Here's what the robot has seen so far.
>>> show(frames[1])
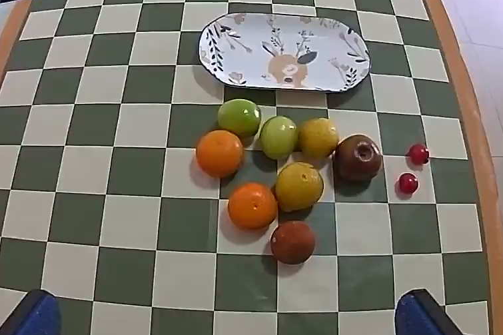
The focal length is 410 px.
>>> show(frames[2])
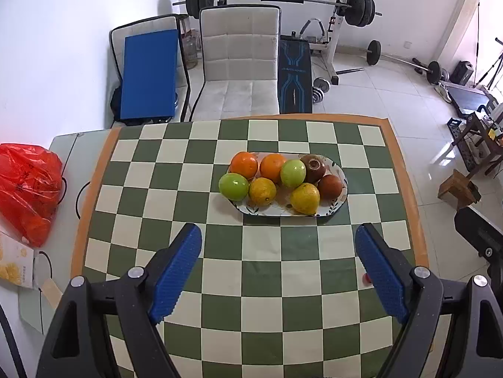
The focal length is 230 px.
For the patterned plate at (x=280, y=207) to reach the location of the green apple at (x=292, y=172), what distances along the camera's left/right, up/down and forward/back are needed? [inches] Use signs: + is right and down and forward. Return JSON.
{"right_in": 1.0, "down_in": -3.1, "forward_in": -1.6}
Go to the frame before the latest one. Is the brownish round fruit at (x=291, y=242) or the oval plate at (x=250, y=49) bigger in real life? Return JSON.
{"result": "oval plate"}
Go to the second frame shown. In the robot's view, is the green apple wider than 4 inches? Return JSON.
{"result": false}
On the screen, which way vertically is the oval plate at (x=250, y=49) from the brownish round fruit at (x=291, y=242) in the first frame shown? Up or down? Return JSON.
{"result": "up"}
